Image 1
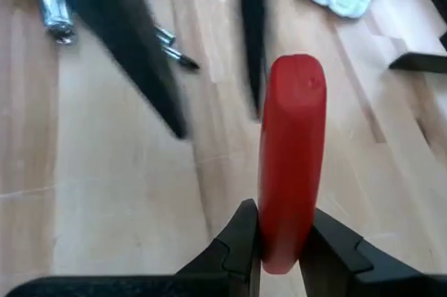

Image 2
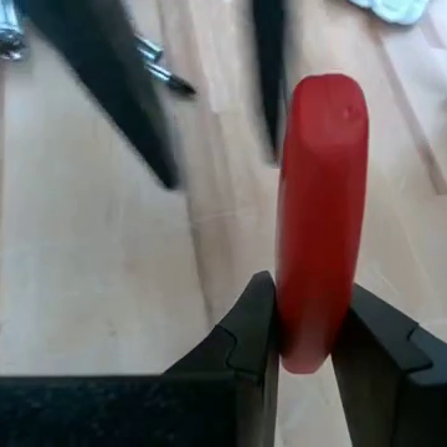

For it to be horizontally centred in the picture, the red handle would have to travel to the left.
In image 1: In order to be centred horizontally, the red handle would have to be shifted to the left.
